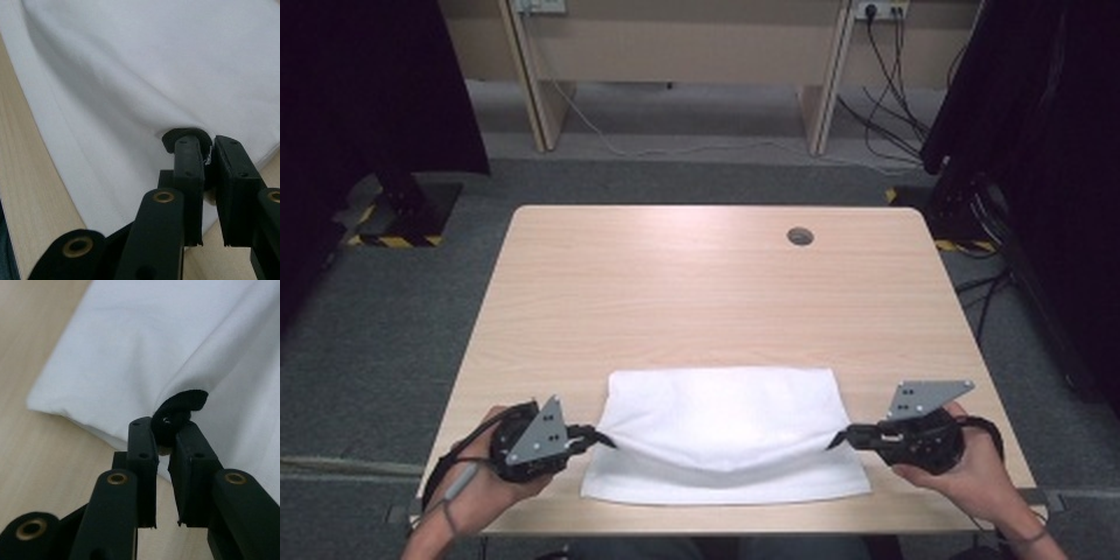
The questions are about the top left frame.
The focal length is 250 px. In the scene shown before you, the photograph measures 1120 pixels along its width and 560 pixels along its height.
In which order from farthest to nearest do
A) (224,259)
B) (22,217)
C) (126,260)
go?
(22,217)
(224,259)
(126,260)

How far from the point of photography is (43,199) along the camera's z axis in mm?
156

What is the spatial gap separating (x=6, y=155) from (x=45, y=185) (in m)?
0.036

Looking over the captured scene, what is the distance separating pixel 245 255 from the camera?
0.124 m

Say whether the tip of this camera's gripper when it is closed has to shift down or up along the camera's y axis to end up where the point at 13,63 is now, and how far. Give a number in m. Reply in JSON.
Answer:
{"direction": "up", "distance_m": 0.065}

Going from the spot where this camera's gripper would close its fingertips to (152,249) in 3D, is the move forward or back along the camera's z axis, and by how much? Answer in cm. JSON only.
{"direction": "back", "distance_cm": 5.5}

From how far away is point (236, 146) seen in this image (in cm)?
9.1

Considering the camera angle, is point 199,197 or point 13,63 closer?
point 199,197

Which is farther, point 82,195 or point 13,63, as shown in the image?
point 13,63

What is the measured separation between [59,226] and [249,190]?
0.112m

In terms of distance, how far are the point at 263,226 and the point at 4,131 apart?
0.170 m

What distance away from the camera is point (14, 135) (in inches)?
7.01

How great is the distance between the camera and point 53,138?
168 millimetres

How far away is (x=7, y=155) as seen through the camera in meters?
0.172

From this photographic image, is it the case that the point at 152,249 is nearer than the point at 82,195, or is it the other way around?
the point at 152,249

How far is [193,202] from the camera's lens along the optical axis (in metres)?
0.076

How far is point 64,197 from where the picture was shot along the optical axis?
15.4 cm

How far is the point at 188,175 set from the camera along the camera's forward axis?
0.078 metres

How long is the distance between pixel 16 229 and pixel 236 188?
5.04 inches

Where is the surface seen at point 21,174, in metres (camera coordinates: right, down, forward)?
(-0.070, 0.021, 0.165)

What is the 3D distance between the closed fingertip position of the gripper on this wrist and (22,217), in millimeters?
108

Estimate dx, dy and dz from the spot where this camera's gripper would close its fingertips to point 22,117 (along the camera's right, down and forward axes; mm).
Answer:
(-104, -24, 74)

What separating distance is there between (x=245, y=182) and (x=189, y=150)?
0.024m

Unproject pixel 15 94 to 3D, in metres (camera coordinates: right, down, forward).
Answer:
(-0.086, -0.032, 0.194)

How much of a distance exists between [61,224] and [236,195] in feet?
0.354

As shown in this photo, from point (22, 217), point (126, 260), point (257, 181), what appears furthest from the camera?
point (22, 217)

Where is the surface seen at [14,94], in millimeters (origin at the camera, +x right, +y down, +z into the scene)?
(-86, -31, 193)
